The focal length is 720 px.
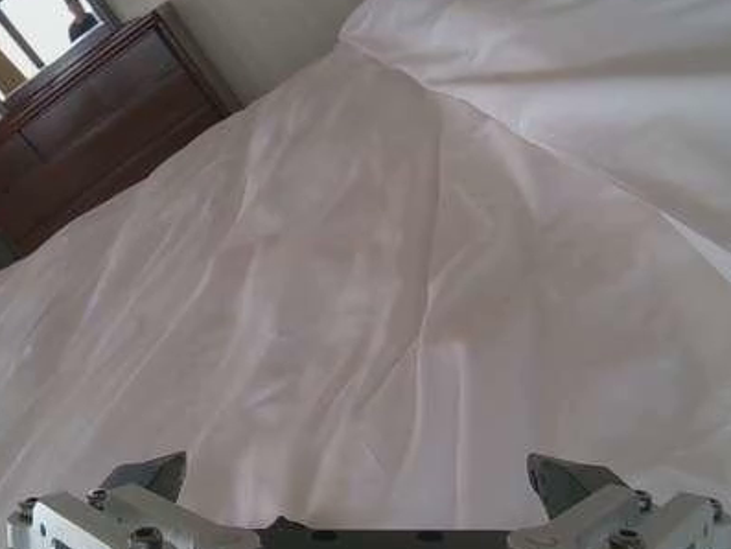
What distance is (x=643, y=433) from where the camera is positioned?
332 mm

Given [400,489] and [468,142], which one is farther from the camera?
[468,142]

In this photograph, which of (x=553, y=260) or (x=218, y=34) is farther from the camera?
(x=218, y=34)

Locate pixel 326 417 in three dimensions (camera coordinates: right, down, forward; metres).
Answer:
(-0.025, 0.093, 0.467)

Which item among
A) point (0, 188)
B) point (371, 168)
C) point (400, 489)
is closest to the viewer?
point (400, 489)

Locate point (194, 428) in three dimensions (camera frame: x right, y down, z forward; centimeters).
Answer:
(-13.7, 12.3, 56.6)

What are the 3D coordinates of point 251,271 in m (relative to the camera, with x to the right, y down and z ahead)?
(-0.117, -0.002, 0.737)

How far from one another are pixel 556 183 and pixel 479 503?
305 mm

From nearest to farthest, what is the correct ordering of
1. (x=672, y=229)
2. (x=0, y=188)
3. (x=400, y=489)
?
(x=400, y=489), (x=672, y=229), (x=0, y=188)

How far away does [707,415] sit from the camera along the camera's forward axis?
32.3cm

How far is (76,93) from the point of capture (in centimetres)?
281.9

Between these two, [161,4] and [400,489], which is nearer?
[400,489]

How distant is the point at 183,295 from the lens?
31.33 inches

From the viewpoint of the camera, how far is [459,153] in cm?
71.4

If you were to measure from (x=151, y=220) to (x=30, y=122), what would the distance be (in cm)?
202.9

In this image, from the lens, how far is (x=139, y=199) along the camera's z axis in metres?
1.358

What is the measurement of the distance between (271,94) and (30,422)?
3.100 ft

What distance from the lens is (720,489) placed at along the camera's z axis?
0.290 meters

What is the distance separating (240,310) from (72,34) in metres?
2.920

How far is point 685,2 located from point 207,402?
46.2 centimetres

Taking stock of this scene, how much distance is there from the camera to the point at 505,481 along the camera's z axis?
34.3cm

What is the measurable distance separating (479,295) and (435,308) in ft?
0.102

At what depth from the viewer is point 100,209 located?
1.494 meters
